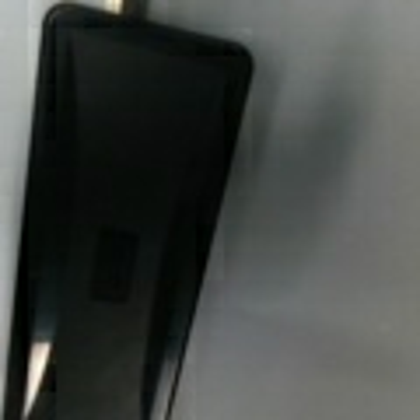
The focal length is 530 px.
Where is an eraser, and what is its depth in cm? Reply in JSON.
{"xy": [124, 229], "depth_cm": 13.8}
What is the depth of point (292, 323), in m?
0.205
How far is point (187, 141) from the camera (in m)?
0.132
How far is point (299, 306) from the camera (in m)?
0.203
